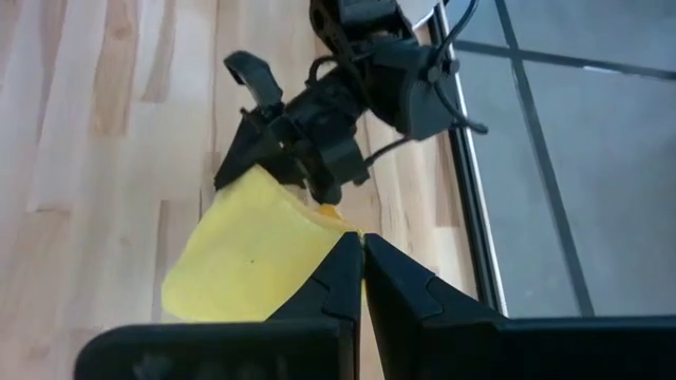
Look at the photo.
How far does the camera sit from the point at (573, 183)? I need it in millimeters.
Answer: 1727 mm
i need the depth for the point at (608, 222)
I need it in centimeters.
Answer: 170.9 cm
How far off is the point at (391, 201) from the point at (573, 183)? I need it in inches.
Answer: 66.3 in
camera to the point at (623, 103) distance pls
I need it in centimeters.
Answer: 202.5 cm
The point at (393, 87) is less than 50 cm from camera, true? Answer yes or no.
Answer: yes
